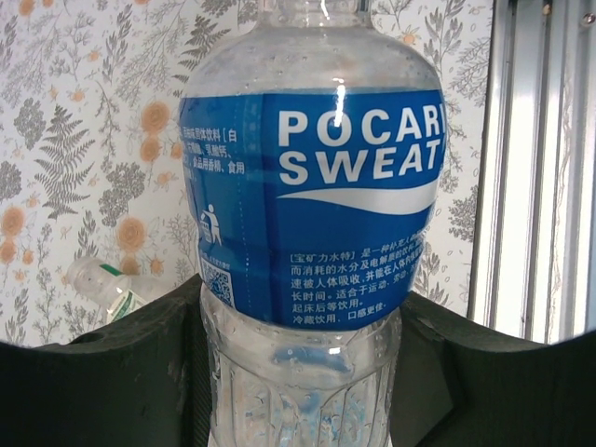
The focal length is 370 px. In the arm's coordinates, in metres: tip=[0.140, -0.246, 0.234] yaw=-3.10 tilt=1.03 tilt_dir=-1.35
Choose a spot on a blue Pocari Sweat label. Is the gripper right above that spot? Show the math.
Blue Pocari Sweat label: at (311, 186)
Going straight down, the gripper lands at: (297, 270)
Offset right in the picture ~ 0.027 m
Offset up in the picture ~ 0.014 m
Picture right, in the arm's axes = (cos(yaw), sin(yaw)) = (cos(-3.10), sin(-3.10)) = (-0.999, -0.042)
Picture up, in the arm's axes = (-sin(yaw), cos(yaw)) = (0.042, -0.999)
Move = offset right * picture right + offset up * picture up = 0.027 * (-0.999, -0.042) + 0.014 * (0.042, -0.999) = (-0.026, -0.015) m
Goal = tip + move = (0.140, -0.246) + (-0.026, -0.015) = (0.114, -0.261) m
Distance to move = sqrt((-0.026)**2 + (-0.015)**2) = 0.030 m
Lined up (within 0.02 m)? 0.030 >= 0.02, so no
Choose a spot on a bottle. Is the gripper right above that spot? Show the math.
Bottle: at (118, 292)
Going straight down, the gripper lands at: (297, 270)
Offset right in the picture ~ -0.247 m
Offset up in the picture ~ -0.024 m
Picture right, in the arm's axes = (cos(yaw), sin(yaw)) = (cos(-3.10), sin(-3.10)) = (-0.999, -0.042)
Picture up, in the arm's axes = (-sin(yaw), cos(yaw)) = (0.042, -0.999)
Move = offset right * picture right + offset up * picture up = -0.247 * (-0.999, -0.042) + (-0.024) * (0.042, -0.999) = (0.246, 0.034) m
Goal = tip + move = (0.140, -0.246) + (0.246, 0.034) = (0.386, -0.212) m
Distance to move = sqrt(0.246**2 + 0.034**2) = 0.248 m
Lined up (within 0.02 m)? 0.248 >= 0.02, so no
